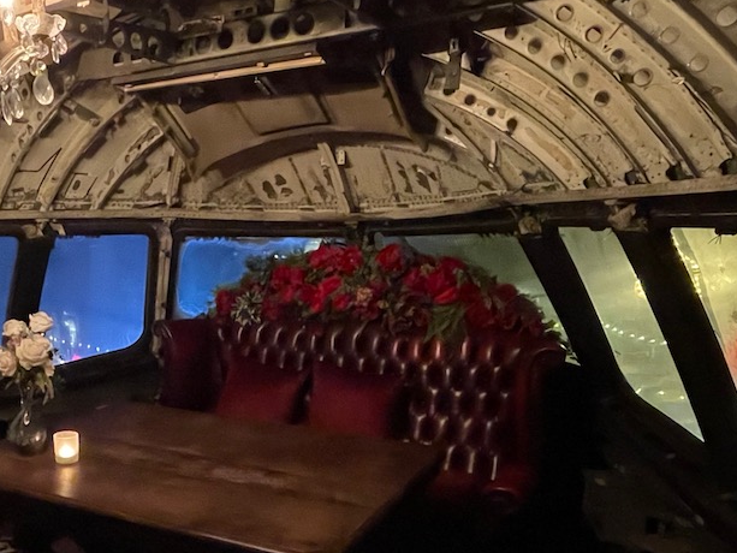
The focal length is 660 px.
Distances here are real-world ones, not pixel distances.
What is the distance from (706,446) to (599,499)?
25.4 inches

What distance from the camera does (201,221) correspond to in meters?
6.10

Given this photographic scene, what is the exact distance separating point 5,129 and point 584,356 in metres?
4.35

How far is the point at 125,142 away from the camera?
5222mm

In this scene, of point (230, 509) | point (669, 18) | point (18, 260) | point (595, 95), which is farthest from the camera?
point (18, 260)

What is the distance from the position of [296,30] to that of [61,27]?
1463 mm

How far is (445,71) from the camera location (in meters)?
4.11

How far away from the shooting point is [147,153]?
5.44 meters

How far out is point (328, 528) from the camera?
2316 mm

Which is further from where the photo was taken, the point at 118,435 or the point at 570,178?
the point at 570,178

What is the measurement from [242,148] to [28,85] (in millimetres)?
1697

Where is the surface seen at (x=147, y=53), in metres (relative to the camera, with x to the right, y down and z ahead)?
(-1.42, -1.37, 4.18)

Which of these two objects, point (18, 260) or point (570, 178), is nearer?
point (570, 178)

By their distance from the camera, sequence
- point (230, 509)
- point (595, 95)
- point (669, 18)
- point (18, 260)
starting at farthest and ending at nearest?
point (18, 260) → point (595, 95) → point (669, 18) → point (230, 509)

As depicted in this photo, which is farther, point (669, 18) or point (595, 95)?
point (595, 95)

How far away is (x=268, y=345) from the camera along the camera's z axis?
489 cm

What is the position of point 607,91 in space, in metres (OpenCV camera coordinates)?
(1.03, -0.81, 3.60)

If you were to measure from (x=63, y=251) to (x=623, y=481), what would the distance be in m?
4.65

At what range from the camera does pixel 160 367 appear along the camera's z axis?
5977 mm

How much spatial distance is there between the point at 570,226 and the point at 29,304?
164 inches

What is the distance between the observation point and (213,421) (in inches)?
145

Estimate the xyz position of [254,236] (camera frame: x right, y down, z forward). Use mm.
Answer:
(-1134, -345, 6248)

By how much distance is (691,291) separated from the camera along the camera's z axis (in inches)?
159
